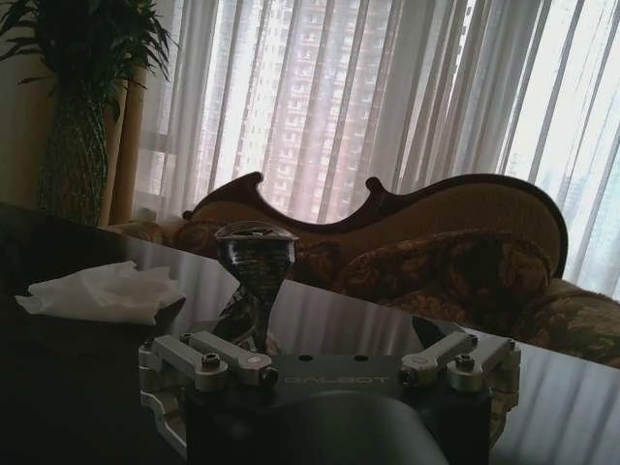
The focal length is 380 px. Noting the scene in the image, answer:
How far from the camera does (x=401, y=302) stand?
4.066ft

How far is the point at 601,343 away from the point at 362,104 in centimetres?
165.5

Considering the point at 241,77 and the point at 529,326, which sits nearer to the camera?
the point at 529,326

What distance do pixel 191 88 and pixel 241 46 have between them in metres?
0.419

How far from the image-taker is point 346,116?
216.3 cm

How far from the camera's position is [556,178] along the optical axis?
193.3cm

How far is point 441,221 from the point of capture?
4.875 ft

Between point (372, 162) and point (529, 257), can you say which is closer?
point (529, 257)

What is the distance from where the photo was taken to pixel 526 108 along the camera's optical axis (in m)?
1.944

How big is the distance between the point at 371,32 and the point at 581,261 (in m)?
1.643

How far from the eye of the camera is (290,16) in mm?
2183

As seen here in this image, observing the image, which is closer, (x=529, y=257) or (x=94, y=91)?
(x=529, y=257)

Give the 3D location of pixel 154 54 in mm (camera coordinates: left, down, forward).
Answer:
(795, -948, 1978)

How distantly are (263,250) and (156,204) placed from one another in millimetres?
2560

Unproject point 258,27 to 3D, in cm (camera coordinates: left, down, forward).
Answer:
(28.3, -123.1, 223.6)

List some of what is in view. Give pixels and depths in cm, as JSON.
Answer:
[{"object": "dark can", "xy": [250, 280], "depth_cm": 22.4}]

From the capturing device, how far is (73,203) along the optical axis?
6.285 feet

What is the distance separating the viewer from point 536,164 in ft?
6.395
